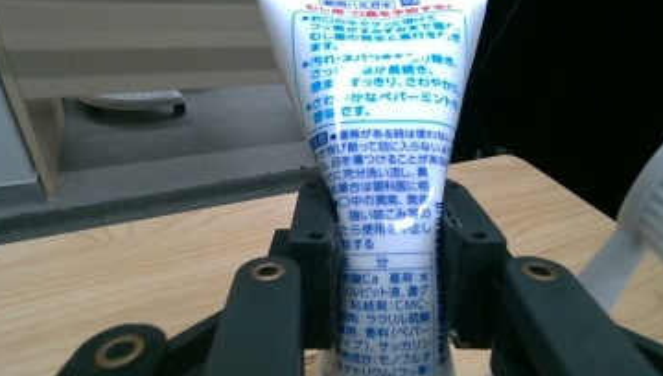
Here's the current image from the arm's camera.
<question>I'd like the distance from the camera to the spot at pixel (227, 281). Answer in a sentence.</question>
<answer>It's 31.7 centimetres away.</answer>
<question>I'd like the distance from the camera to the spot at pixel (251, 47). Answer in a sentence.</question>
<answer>It's 120.6 centimetres away.</answer>
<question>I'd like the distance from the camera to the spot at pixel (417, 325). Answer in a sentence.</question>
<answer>It's 8.3 centimetres away.</answer>
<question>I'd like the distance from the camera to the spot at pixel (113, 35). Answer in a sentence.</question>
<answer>It's 104.1 centimetres away.</answer>
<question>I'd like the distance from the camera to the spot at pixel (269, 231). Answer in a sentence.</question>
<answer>It's 36.9 centimetres away.</answer>
